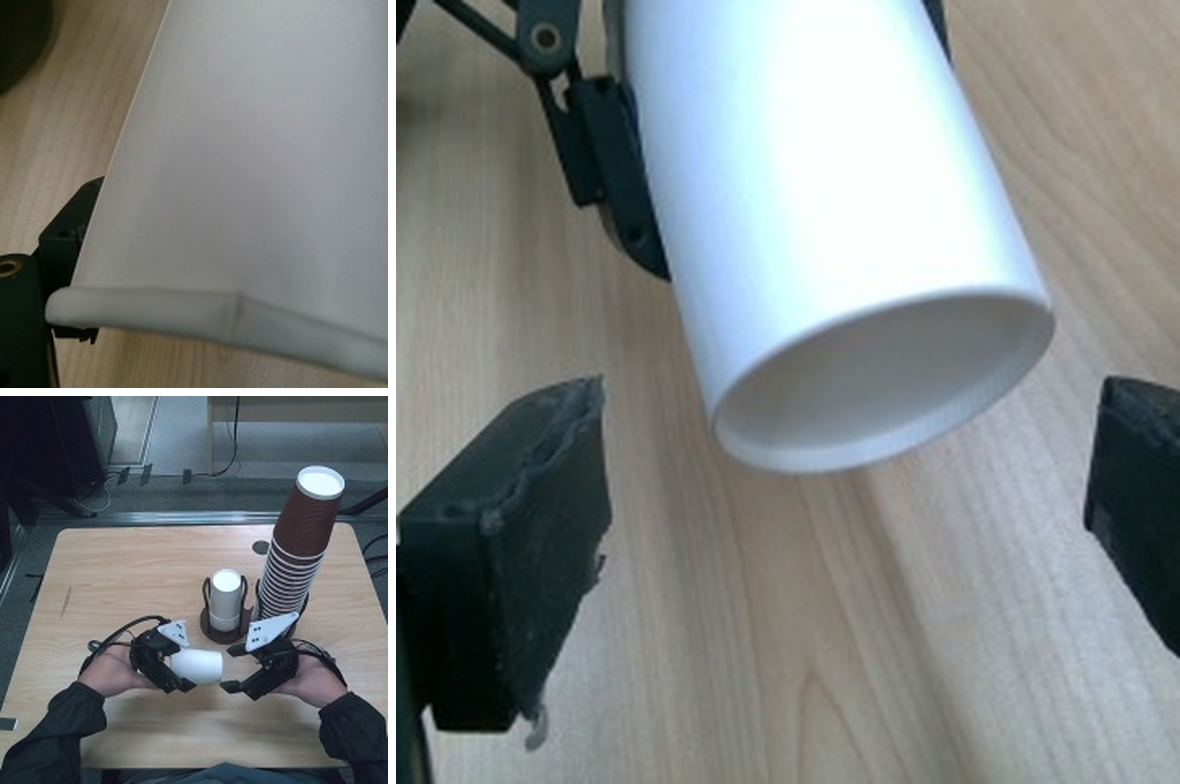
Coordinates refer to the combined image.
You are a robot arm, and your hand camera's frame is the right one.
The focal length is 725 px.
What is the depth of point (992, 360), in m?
0.116
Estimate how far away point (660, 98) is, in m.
0.120
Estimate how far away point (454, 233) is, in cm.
26.3
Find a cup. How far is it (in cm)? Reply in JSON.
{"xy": [835, 204], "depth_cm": 10.2}
